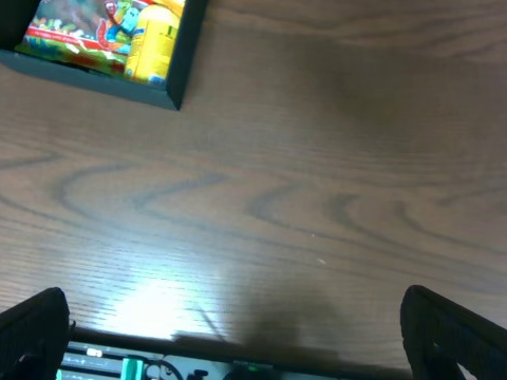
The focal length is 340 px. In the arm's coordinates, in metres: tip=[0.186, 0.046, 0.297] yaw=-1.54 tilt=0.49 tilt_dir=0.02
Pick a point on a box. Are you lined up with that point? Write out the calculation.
Box: at (7, 15)
Spot straight below the gripper: (229, 234)
Error right in the image ≈ -0.247 m
Error up in the image ≈ 0.244 m
Image right, in the arm's axes = (cos(yaw), sin(yaw)) = (cos(-1.54), sin(-1.54)) = (0.031, -1.000)
Image up, in the arm's axes = (-sin(yaw), cos(yaw)) = (1.000, 0.031)
Move = error right · image right + error up · image up = -0.247 · (0.031, -1.000) + 0.244 · (1.000, 0.031) = (0.236, 0.255) m
Goal = tip + move = (0.186, 0.046) + (0.236, 0.255) = (0.422, 0.301) m
Distance to move = √(0.236² + 0.255²) = 0.347 m
Lined up (within 0.02 m)? 0.347 ≥ 0.02, so no
